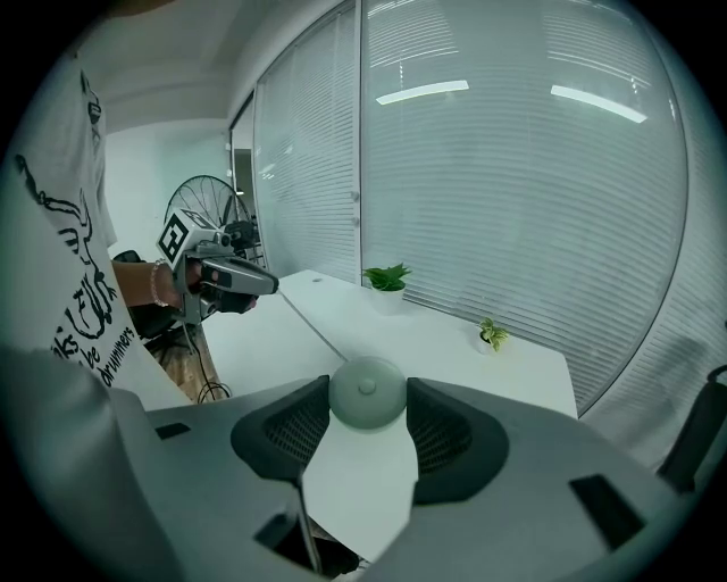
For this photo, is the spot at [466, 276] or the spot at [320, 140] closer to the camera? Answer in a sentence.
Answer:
Comparing how far the spot at [466, 276] and the spot at [320, 140] are from the camera, the nearer is the spot at [466, 276].
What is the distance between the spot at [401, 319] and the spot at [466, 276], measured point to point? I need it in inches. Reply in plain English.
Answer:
Straight-line distance, the spot at [401, 319] to the spot at [466, 276]: 9.8 in.
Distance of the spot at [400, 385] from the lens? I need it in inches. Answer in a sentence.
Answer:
Judging by eye, the spot at [400, 385] is 3.9 in from the camera.
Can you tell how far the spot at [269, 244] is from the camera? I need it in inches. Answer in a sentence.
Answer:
The depth at the spot at [269, 244] is 50.7 in.
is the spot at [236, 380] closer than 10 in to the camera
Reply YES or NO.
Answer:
NO
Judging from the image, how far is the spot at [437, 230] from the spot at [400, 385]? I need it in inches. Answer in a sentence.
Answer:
As the crow flies, the spot at [437, 230] to the spot at [400, 385] is 20.7 in.
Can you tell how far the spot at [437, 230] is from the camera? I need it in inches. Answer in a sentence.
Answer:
The estimated depth of the spot at [437, 230] from the camera is 19.9 in.
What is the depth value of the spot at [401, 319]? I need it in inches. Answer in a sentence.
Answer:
Measured from the camera, the spot at [401, 319] is 21.1 in away.
